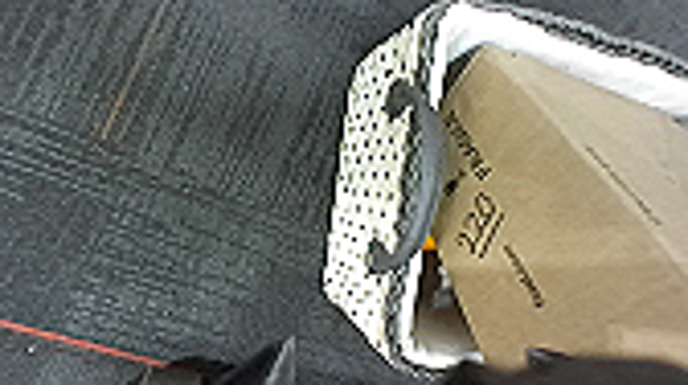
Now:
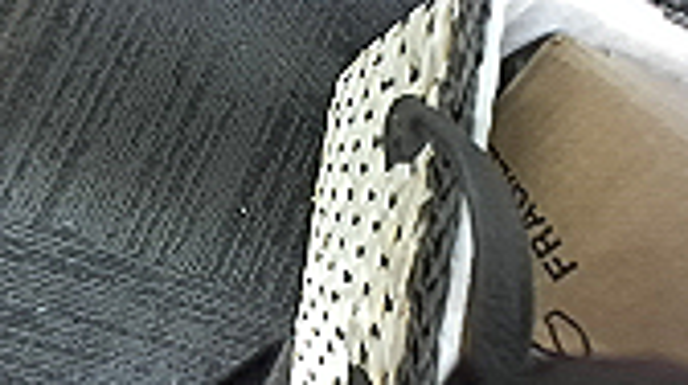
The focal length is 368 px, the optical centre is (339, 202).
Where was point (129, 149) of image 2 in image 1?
[219, 118]
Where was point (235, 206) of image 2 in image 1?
[286, 157]
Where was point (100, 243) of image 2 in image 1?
[203, 180]
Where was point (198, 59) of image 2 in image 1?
[261, 59]
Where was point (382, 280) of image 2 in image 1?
[386, 184]
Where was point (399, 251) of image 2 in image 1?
[395, 165]
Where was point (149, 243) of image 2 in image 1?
[233, 181]
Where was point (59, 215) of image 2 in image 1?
[178, 161]
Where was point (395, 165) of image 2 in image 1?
[393, 120]
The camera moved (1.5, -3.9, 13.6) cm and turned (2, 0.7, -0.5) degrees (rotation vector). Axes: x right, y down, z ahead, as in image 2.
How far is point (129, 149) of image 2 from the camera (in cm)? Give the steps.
Same point in image 1: (219, 118)
Lens distortion: small
Without the rotation = (219, 118) rotated by (-2, -0.7, 0.5) degrees = (216, 130)
Disparity in x = 216 - 129 = 87 px
Pixels from centre = 216 - 339 = -123 px
Depth = (focal length * move right - pixels from centre * move ahead) / disparity = (368 * 1.5 - (-123) * 13.6) / 87 = (552 - (-1672.8)) / 87 = 2224.8 / 87 = 25.6 cm
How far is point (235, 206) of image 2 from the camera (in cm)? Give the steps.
Same point in image 1: (286, 157)
Lens distortion: small
Without the rotation = (286, 157) rotated by (-2, -0.7, 0.5) degrees = (282, 169)
Disparity in x = 282 - 235 = 47 px
Pixels from centre = 282 - 339 = -57 px
Depth = (focal length * move right - pixels from centre * move ahead) / disparity = (368 * 1.5 - (-57) * 13.6) / 47 = (552 - (-775.2)) / 47 = 1327.2 / 47 = 28.2 cm
